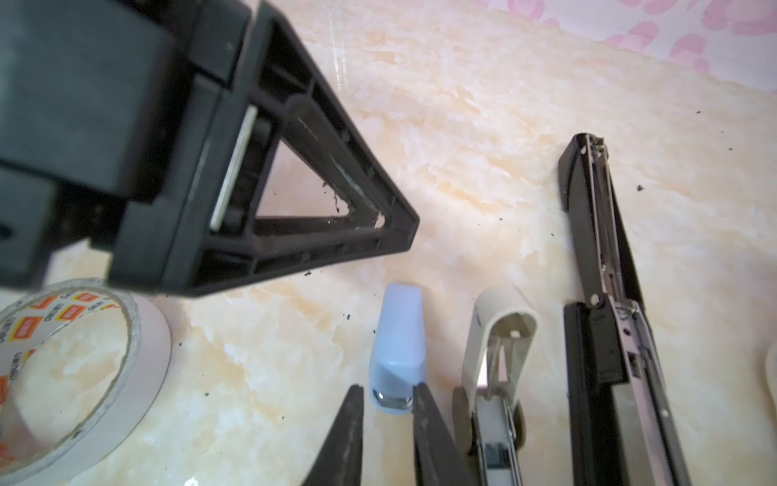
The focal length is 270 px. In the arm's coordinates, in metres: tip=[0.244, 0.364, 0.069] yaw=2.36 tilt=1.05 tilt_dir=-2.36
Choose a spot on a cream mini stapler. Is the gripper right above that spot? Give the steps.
Cream mini stapler: pixel (500, 328)
Going straight down, the gripper lands at: (383, 412)
Offset right in the image ≈ 0.047 m
Offset up in the image ≈ 0.023 m
Image right, in the arm's axes = (cos(yaw), sin(yaw)) = (cos(2.36), sin(2.36)) = (-0.710, 0.704)
Image up, in the arm's axes = (-sin(yaw), cos(yaw)) = (-0.704, -0.710)
Move = offset right * image right + offset up * image up = 0.047 * (-0.710, 0.704) + 0.023 * (-0.704, -0.710) = (-0.050, 0.017) m
Goal = tip + move = (0.244, 0.364) + (-0.050, 0.017) = (0.194, 0.381) m
Length of the move = sqrt((-0.050)^2 + 0.017^2) = 0.053 m
Lined up (within 0.02 m)? 0.053 >= 0.02, so no
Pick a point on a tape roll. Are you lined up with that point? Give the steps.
Tape roll: pixel (147, 349)
Going straight down, the gripper lands at: (383, 412)
Offset right in the image ≈ -0.124 m
Offset up in the image ≈ 0.027 m
Image right, in the arm's axes = (cos(yaw), sin(yaw)) = (cos(2.36), sin(2.36)) = (-0.710, 0.704)
Image up, in the arm's axes = (-sin(yaw), cos(yaw)) = (-0.704, -0.710)
Move = offset right * image right + offset up * image up = -0.124 * (-0.710, 0.704) + 0.027 * (-0.704, -0.710) = (0.069, -0.106) m
Goal = tip + move = (0.244, 0.364) + (0.069, -0.106) = (0.313, 0.258) m
Length of the move = sqrt(0.069^2 + (-0.106)^2) = 0.126 m
Lined up (within 0.02 m)? 0.126 >= 0.02, so no
